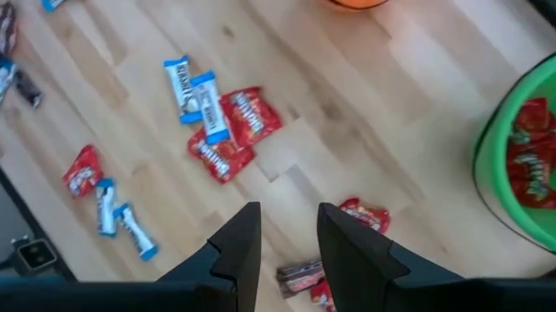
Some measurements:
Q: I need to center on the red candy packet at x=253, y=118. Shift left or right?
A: left
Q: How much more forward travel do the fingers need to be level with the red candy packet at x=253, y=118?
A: 30.2 cm
